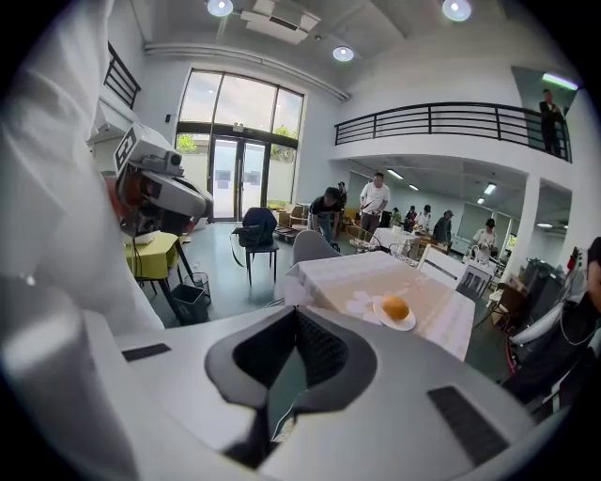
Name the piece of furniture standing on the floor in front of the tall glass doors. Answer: It is a dark chair with thin legs.
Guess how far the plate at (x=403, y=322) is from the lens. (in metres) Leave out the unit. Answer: 0.35
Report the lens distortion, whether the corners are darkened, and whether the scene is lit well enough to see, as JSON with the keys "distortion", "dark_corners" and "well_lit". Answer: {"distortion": "fisheye", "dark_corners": true, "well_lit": true}
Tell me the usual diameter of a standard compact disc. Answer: A standard compact disc is 12 centimetres in diameter.
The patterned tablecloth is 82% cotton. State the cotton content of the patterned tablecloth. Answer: 82%
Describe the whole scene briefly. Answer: A wide-angle view looks past a gripper into a bright, high-ceilinged room with tall glass doors and a railed balcony. A table with a patterned cloth stands in front, and several people are standing or working further back among tables and chairs. Part of a robotic device is visible on the left.
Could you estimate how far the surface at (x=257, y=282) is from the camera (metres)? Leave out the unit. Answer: 1.71
